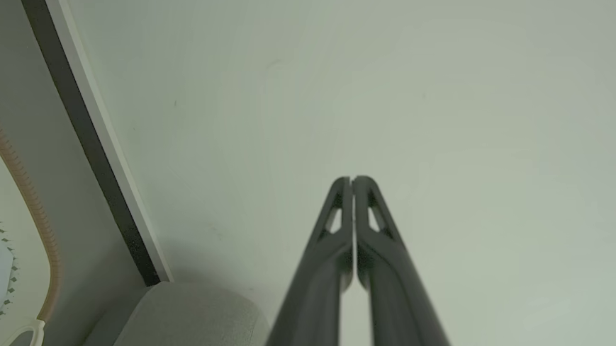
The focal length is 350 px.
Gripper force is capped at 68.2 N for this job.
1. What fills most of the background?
A plain, pale wall or panel
2. Identify the one closer to the camera: the point at <26, 201> or pixel <250, 253>.
Closer: the point at <26, 201>
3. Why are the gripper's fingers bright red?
They aren't red; they're grey
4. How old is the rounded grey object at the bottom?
Can't tell its age from a photo
5. Estimate how far from the lens pixel <10, 44> is.
Pixel <10, 44> sits about 537 mm away.
6. Camera distance of pixel <573, 28>?
458 mm, roughly.
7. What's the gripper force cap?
68.2 N
